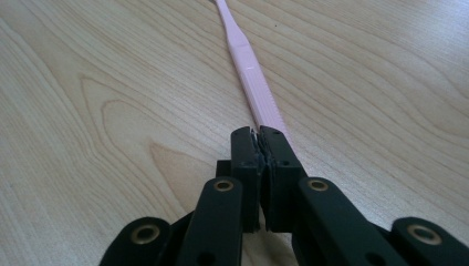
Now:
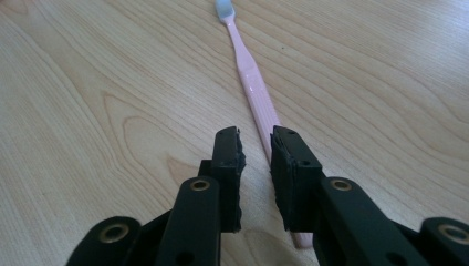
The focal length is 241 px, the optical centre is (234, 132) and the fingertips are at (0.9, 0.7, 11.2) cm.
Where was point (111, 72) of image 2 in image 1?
[89, 54]
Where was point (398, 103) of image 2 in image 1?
[400, 81]
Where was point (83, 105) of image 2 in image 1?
[58, 89]
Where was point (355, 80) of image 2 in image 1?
[354, 58]
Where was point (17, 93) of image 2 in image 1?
out of view
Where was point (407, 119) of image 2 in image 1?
[410, 97]
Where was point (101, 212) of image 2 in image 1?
[75, 204]
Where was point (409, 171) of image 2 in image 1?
[414, 152]
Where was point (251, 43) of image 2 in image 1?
[242, 21]
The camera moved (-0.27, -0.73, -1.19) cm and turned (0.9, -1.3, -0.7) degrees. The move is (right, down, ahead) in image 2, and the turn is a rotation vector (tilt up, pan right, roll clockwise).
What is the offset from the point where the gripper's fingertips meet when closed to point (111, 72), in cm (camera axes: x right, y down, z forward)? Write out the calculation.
Match in image 1: (89, 54)
Lens distortion: small
With the camera's turn undone = (89, 54) rotated by (-0.9, 1.3, 0.7) degrees = (98, 57)
Shift in y = 57 - 72 = -15 px
Pixels from centre = 57 - 132 = -75 px
Depth = (focal length · move down - pixels from centre · move ahead) / shift = (241 · (-0.73) - (-75) · (-1.19)) / (-15) = (-175.93 - 89.25) / (-15) = -265.18 / (-15) = 17.7 cm
Right of the camera = (x - centre x) · depth / focal length = (111 - 234) · 17.7 / 241 = -9.0 cm
Down from the camera = (y - centre y) · depth / focal length = (72 - 132) · 17.7 / 241 = -4.4 cm
From the fingertips = (right, down, depth) - fingertips = (-9.0, -4.4, 17.7) - (0.9, 0.7, 11.2) = (-9.9, -5.1, 6.5) cm
Between the fingers? no
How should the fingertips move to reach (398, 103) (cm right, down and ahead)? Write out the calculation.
Match in image 1: (400, 81)
Lens distortion: small
With the camera's turn undone = (400, 81) rotated by (-0.9, 1.3, 0.7) degrees = (408, 86)
Shift in y = 86 - 103 = -17 px
Pixels from centre = 86 - 132 = -46 px
Depth = (focal length · move down - pixels from centre · move ahead) / shift = (241 · (-0.73) - (-46) · (-1.19)) / (-17) = (-175.93 - 54.74) / (-17) = -230.67 / (-17) = 13.6 cm
Right of the camera ≈ 9.4 cm
Down from the camera ≈ -1.7 cm
From the fingertips = (right, down, depth) - fingertips = (9.4, -1.7, 13.6) - (0.9, 0.7, 11.2) = (8.5, -2.4, 2.4) cm
Between the fingers? no
